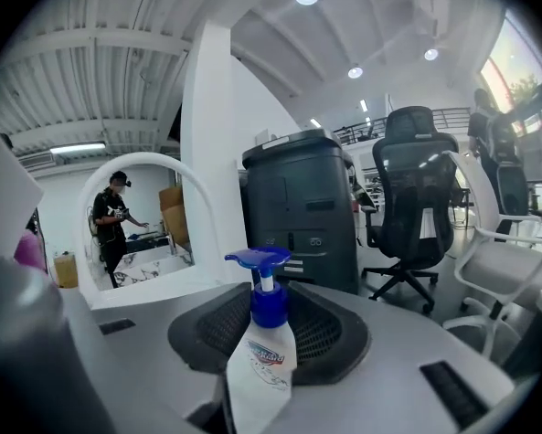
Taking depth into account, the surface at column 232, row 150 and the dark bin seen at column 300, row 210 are 46.8 cm apart.
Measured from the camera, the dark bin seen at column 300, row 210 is 60.7 cm away.
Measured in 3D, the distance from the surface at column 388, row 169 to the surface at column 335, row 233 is 43.6 cm.
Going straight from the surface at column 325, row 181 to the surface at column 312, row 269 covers 40.2 cm.
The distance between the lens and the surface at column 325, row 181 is 55.3 cm.
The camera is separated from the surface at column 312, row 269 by 61.5 cm.
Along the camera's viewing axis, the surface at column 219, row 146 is 61.2 cm out.
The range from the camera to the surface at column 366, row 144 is 401.5 cm.
